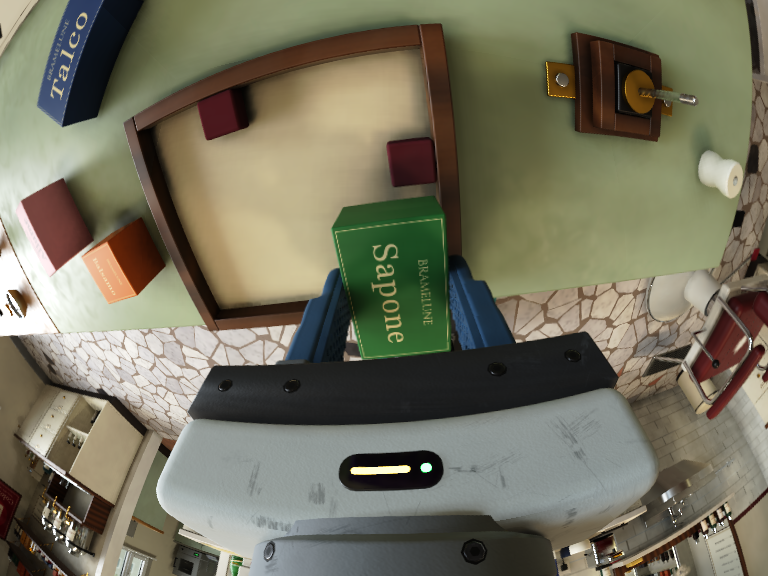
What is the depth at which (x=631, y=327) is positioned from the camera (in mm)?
1282

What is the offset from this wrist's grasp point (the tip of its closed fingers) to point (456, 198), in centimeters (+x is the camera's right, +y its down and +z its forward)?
(3.4, -4.6, 0.5)

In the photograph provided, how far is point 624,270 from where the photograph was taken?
8.83 inches

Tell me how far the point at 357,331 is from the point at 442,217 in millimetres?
71

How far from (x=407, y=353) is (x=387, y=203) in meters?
0.080

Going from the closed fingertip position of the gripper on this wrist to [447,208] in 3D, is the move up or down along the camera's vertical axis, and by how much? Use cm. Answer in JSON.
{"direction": "up", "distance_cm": 4.1}

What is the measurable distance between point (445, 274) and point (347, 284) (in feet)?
0.149

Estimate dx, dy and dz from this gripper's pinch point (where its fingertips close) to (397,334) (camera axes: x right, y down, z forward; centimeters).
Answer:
(0.0, 2.9, -0.6)

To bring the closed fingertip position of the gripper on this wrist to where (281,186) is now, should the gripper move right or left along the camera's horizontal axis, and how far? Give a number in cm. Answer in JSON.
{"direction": "left", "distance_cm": 7.1}

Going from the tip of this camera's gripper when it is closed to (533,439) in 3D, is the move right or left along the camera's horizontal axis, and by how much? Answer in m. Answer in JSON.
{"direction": "right", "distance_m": 0.021}

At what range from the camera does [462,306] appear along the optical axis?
0.379ft

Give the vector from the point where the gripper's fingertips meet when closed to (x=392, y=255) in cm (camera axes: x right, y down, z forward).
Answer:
(-0.4, -0.9, -2.8)

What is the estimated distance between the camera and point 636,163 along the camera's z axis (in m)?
0.170

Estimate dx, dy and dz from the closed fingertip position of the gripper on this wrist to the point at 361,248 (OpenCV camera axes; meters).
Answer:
(-0.017, -0.012, -0.030)

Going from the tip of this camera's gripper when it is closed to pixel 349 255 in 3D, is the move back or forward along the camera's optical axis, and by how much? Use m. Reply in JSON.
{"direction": "back", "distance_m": 0.028}

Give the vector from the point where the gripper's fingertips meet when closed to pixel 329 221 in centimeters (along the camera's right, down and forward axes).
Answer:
(-4.2, -3.7, 2.9)

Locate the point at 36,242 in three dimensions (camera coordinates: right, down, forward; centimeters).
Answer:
(-30.9, -4.0, 14.6)

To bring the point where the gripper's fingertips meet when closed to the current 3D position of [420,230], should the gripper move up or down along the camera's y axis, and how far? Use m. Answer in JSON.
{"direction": "up", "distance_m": 0.019}

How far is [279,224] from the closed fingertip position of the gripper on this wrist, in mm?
90

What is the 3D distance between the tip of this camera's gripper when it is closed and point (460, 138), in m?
0.098
